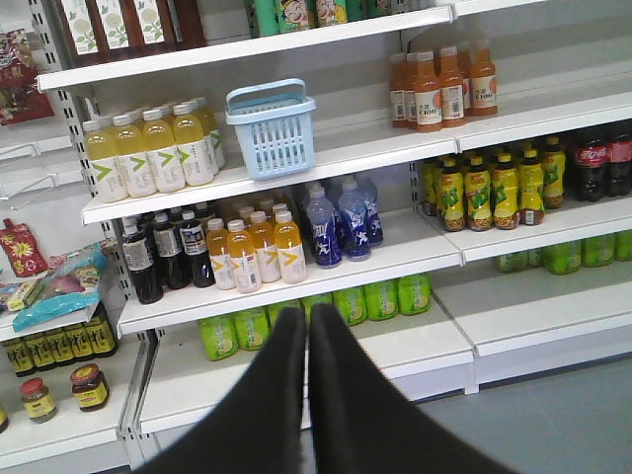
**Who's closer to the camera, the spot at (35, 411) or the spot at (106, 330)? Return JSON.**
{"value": "spot at (35, 411)"}

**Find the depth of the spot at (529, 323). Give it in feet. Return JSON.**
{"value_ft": 4.4}

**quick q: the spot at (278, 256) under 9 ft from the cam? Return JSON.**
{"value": true}

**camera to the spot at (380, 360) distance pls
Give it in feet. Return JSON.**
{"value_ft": 4.1}

